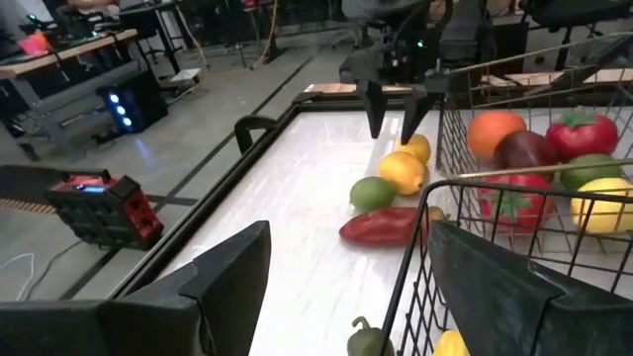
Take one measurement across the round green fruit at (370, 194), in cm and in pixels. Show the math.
Real span ~ 5.8 cm
Endpoints: (350, 194), (395, 194)
Apparent span = 395 - 350 = 45 px
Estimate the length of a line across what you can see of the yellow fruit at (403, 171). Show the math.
Real span ~ 4.4 cm
Endpoints: (393, 182), (415, 158)
Apparent span = sqrt((415 - 393)**2 + (182 - 158)**2) = 33 px
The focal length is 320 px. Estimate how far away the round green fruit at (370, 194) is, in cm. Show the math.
Distance = focal length * real span / apparent span = 320 * 5.8 / 45 = 41.2 cm
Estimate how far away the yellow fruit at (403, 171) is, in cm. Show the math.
Distance = focal length * real span / apparent span = 320 * 4.4 / 33 = 42.7 cm
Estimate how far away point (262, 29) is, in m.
4.631
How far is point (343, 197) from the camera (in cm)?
47.1
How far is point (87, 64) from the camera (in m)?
2.943
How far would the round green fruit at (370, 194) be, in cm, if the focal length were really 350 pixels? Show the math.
Distance = focal length * real span / apparent span = 350 * 5.8 / 45 = 45.1 cm
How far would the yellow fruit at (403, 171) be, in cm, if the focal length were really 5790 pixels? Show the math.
Distance = focal length * real span / apparent span = 5790 * 4.4 / 33 = 772.0 cm
